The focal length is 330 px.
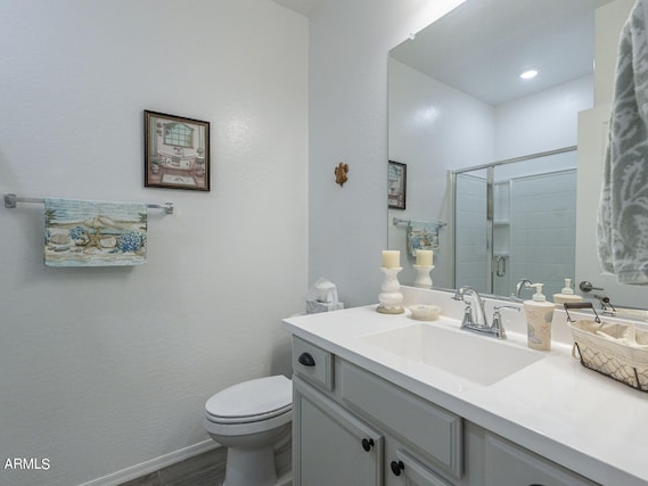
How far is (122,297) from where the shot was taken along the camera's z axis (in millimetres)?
1658

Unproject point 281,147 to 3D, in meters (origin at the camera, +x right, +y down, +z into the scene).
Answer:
(-0.27, -0.61, 2.11)

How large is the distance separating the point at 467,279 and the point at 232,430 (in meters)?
1.16

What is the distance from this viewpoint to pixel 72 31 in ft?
5.07

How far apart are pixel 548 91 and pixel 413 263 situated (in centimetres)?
81

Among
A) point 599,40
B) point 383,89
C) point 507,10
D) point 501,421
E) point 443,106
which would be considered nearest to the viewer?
point 501,421

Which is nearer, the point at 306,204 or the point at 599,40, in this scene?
the point at 599,40

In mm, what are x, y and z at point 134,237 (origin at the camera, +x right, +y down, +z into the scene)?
(-899, -27, 1600)

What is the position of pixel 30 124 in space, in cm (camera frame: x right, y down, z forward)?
(-127, -51, 147)

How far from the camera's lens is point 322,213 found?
208 centimetres

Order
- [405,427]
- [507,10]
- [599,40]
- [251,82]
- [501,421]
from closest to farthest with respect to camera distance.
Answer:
[501,421], [405,427], [599,40], [507,10], [251,82]

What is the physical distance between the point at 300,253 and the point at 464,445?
1.63 meters

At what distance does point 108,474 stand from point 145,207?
1.29 meters

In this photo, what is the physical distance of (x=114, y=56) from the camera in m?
1.63

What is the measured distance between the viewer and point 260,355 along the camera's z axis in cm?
204

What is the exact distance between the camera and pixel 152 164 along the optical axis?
1.70 meters

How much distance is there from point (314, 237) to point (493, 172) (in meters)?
1.20

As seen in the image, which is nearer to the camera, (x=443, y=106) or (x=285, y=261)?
(x=443, y=106)

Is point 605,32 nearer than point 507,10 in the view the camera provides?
Yes

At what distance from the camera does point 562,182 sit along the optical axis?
3.30 feet

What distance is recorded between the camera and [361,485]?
36.4 inches

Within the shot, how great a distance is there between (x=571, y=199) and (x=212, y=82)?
1815mm

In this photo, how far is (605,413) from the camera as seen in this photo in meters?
0.60
